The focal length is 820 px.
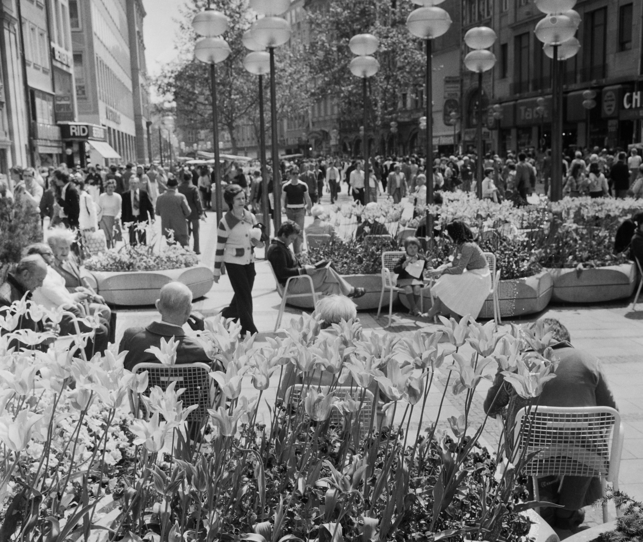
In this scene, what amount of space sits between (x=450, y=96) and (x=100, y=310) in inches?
1820

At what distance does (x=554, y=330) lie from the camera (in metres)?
4.14

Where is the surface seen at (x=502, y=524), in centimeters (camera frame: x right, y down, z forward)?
(55, 78, 251)

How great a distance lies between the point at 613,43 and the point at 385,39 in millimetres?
15134

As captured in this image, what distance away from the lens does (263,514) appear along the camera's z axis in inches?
89.0

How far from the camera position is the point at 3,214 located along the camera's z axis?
7.25 metres

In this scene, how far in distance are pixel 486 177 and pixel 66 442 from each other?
1924 centimetres

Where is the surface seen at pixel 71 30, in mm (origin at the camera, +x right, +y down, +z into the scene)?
(-15989, -15423, 52344)

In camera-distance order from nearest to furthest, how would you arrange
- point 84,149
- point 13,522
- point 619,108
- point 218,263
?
point 13,522
point 218,263
point 619,108
point 84,149

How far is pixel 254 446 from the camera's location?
8.91ft

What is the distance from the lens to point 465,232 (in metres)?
8.62

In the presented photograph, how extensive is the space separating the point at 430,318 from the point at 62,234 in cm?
429

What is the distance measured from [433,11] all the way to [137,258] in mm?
5299

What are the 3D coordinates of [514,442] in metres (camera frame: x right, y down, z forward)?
(0.72, 0.64, 3.07)

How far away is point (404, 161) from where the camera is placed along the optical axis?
34.2m

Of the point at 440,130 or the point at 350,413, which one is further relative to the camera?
the point at 440,130

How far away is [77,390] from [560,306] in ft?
28.7

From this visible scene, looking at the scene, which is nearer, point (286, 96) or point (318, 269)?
point (318, 269)

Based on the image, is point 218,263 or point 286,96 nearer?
point 218,263

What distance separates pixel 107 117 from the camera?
61.2 meters

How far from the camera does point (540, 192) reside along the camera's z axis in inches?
1243

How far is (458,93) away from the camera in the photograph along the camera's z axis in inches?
2045

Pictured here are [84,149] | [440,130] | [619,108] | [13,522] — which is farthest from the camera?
[440,130]
